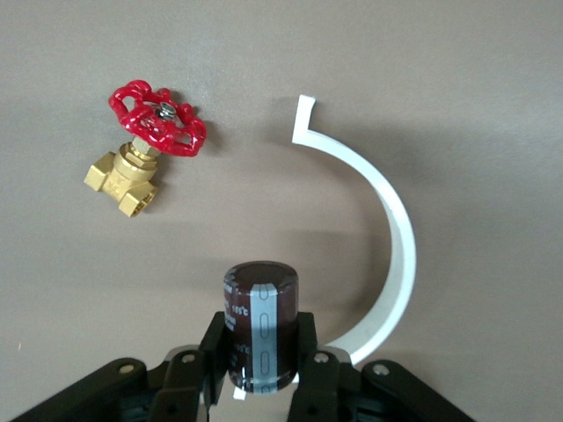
- Not the pixel distance, the real one: how far is the red-handled brass valve at <161, 123> from the white curved strip at <374, 329>?
- 6.9 inches
- Let's figure out how wide the dark electrolytic capacitor at <260, 287> is.
- 1.1 inches
- In the real world, how long is the dark electrolytic capacitor at <260, 287>?
- 2.0 inches
